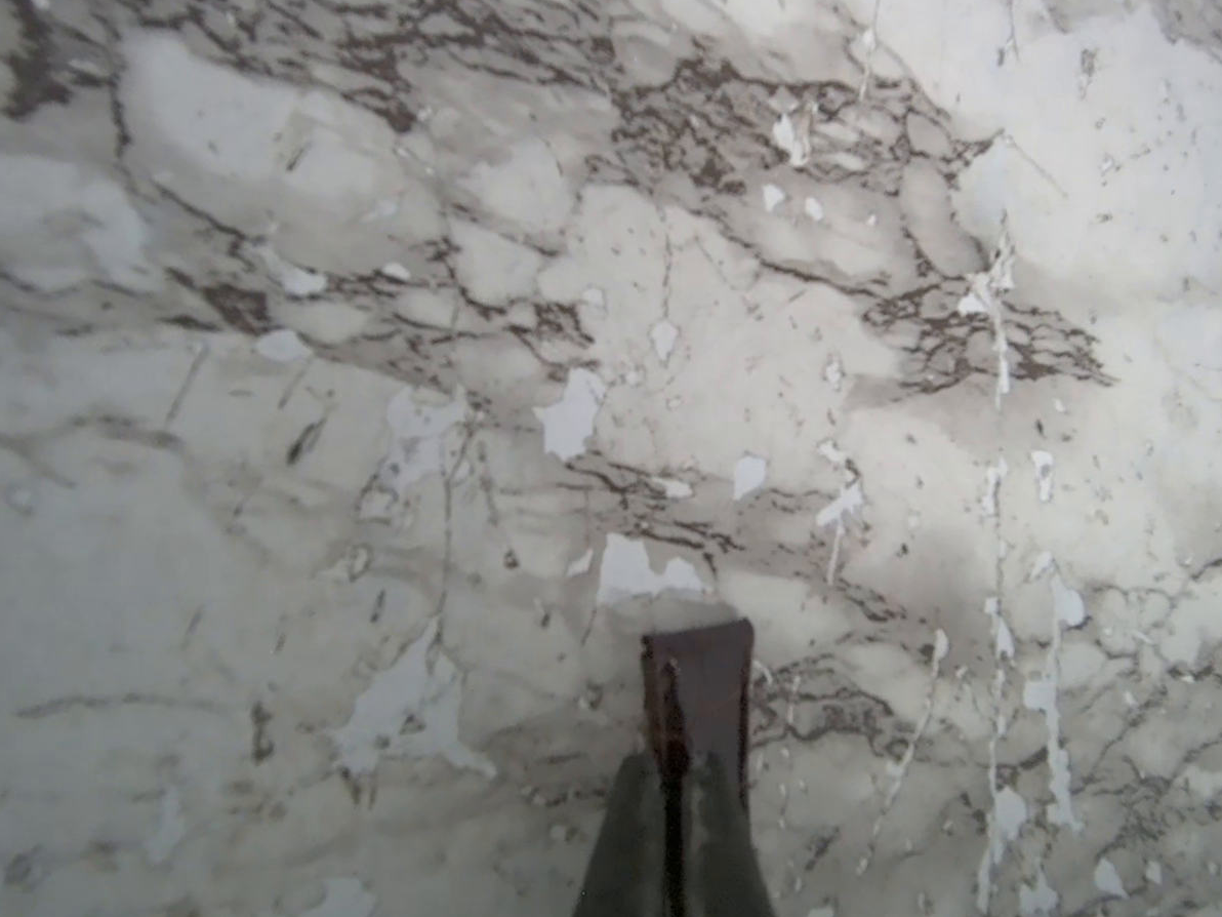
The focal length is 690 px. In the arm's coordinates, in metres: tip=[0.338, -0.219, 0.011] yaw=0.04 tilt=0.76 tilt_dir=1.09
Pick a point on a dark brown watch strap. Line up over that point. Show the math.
Dark brown watch strap: pixel (699, 680)
Going straight down, the gripper lands at: (655, 784)
Error right in the image ~ 0.006 m
Error up in the image ~ 0.013 m
Image right, in the arm's axes = (cos(yaw), sin(yaw)) = (cos(0.04), sin(0.04)) = (0.999, 0.040)
Image up, in the arm's axes = (-sin(yaw), cos(yaw)) = (-0.040, 0.999)
Move = error right * image right + error up * image up = 0.006 * (0.999, 0.040) + 0.013 * (-0.040, 0.999) = (0.005, 0.013) m
New position = tip + move = (0.338, -0.219) + (0.005, 0.013) = (0.343, -0.206) m
Distance to move = sqrt(0.005**2 + 0.013**2) = 0.014 m
Lined up before the move (within 0.02 m)? 0.014 < 0.02, so yes
